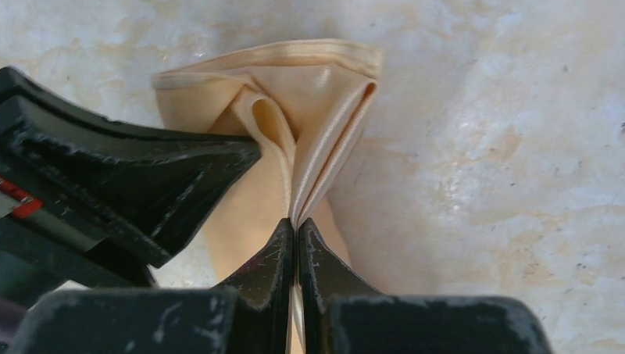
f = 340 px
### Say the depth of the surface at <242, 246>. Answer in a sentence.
The surface at <242, 246> is at a depth of 22.7 centimetres.

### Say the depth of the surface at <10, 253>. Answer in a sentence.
The surface at <10, 253> is at a depth of 10.9 centimetres.

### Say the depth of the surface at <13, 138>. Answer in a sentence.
The surface at <13, 138> is at a depth of 10.2 centimetres.

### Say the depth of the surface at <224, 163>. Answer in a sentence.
The surface at <224, 163> is at a depth of 18.6 centimetres.

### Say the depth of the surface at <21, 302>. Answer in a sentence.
The surface at <21, 302> is at a depth of 12.9 centimetres.

